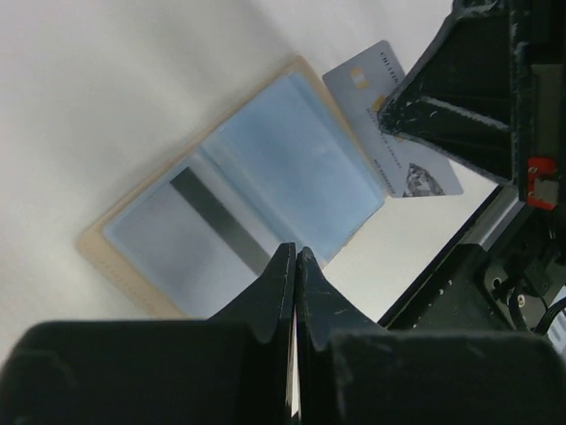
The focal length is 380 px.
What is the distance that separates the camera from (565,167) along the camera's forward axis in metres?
0.11

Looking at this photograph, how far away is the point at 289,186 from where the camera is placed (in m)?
0.21

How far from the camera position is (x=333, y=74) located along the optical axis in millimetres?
208

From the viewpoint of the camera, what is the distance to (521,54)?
0.337ft

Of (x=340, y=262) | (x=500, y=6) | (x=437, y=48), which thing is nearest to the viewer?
(x=500, y=6)

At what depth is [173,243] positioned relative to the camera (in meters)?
0.19

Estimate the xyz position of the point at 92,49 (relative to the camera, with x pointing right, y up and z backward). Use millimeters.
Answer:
(-92, 78, -181)

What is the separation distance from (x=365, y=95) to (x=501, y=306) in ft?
0.63

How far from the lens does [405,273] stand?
25.1 cm

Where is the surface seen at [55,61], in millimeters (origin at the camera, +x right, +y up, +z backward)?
(-106, 70, -176)

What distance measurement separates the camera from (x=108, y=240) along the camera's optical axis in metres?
0.18

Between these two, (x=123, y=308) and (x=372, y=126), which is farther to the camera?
(x=372, y=126)

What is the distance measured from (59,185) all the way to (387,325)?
20.6 cm

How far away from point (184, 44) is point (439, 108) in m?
0.13

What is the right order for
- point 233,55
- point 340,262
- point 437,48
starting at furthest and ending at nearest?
point 340,262 → point 233,55 → point 437,48

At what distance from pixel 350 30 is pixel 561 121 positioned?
0.17m

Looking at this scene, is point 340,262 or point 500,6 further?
point 340,262

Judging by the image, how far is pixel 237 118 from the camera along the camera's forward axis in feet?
0.67

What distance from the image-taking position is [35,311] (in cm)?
17.2

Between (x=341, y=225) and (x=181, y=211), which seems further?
(x=341, y=225)

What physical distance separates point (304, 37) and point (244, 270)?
0.464 feet

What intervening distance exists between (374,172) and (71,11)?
182 millimetres

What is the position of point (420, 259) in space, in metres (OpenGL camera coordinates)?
(0.094, -0.032, -0.256)
